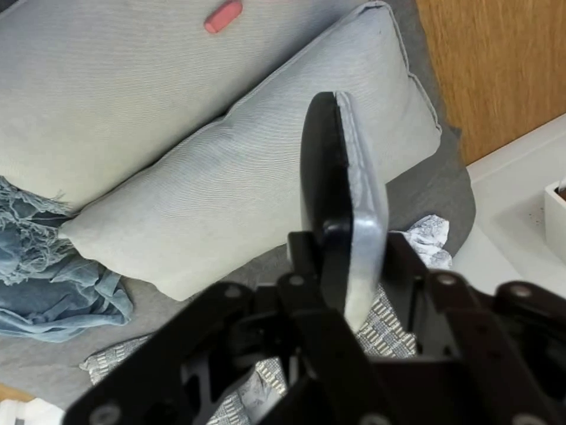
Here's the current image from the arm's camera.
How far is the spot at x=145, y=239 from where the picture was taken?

It's 79.1 centimetres away.

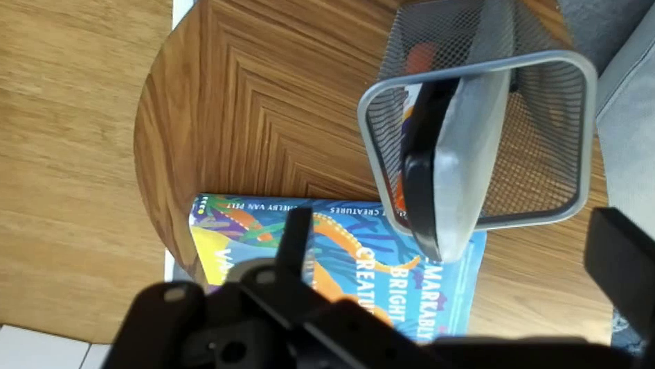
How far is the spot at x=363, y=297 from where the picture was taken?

It's 43.7 centimetres away.

